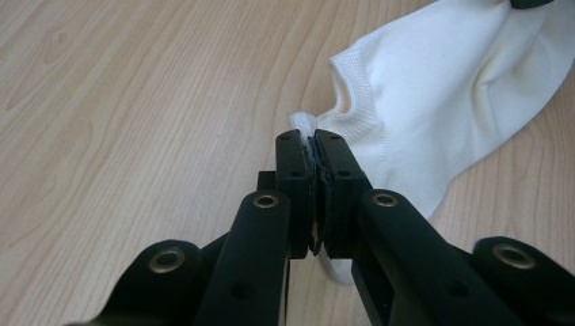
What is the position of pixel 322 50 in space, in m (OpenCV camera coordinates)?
(0.022, -0.071, 0.185)

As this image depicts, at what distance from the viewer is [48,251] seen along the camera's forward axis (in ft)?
0.490

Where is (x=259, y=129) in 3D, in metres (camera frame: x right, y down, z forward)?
(-0.016, -0.019, 0.167)

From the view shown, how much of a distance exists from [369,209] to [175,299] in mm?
45

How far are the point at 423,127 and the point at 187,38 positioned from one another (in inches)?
6.54

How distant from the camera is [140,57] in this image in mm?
196

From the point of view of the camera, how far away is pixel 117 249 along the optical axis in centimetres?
14.7

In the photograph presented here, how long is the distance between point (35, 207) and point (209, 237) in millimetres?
101

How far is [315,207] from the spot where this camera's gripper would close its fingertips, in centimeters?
2.5

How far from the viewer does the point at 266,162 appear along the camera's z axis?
15.8 centimetres

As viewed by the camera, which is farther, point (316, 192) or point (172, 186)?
point (172, 186)

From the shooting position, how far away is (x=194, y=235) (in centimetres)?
14.6

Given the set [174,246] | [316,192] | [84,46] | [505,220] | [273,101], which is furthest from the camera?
[84,46]

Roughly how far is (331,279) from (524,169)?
110 mm

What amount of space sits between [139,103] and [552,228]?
22.8 cm

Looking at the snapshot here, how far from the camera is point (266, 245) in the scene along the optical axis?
0.201 ft

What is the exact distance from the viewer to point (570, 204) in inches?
5.39

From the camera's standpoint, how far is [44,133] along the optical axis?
17.8 centimetres

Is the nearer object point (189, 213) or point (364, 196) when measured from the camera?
point (364, 196)

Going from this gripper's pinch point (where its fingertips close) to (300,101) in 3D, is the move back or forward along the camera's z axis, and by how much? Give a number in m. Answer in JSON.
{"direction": "forward", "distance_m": 0.064}

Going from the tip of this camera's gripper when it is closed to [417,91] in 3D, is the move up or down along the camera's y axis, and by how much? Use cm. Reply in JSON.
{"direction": "up", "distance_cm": 2.1}

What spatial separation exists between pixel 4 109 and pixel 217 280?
22.4 centimetres

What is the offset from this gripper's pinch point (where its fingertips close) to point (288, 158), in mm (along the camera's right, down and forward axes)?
(-5, 3, -16)

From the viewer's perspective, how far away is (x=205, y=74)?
18.6 centimetres

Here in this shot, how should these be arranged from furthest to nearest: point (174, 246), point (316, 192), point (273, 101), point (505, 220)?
point (273, 101), point (505, 220), point (316, 192), point (174, 246)

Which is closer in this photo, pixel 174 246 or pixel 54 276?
pixel 174 246

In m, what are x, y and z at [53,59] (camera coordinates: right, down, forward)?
(-0.162, -0.072, 0.202)
